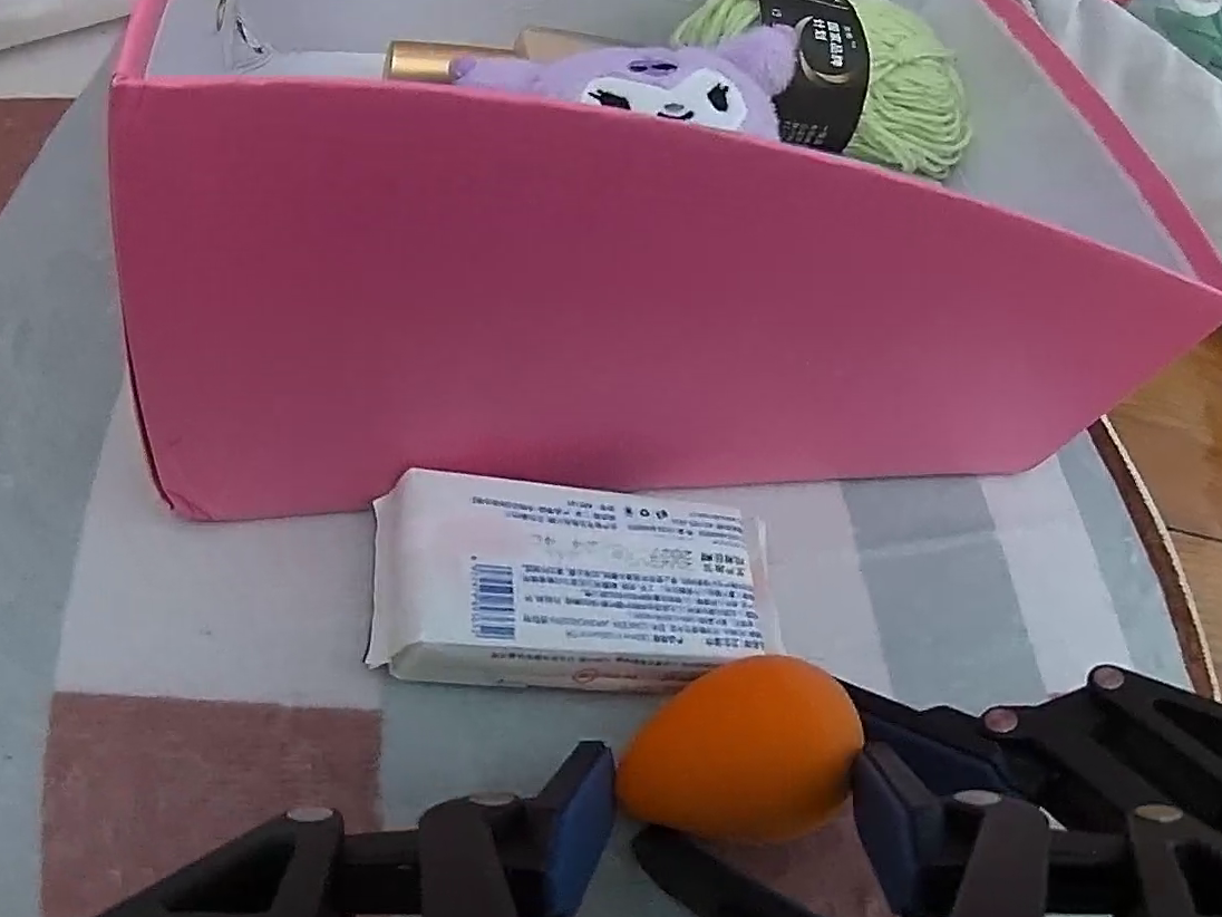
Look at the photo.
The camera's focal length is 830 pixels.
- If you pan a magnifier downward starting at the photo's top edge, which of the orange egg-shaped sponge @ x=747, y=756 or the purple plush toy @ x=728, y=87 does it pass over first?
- the purple plush toy
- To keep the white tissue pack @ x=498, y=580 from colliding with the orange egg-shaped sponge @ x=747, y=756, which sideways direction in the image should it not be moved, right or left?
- right
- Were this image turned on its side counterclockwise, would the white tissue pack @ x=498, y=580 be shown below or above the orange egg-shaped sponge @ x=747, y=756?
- below
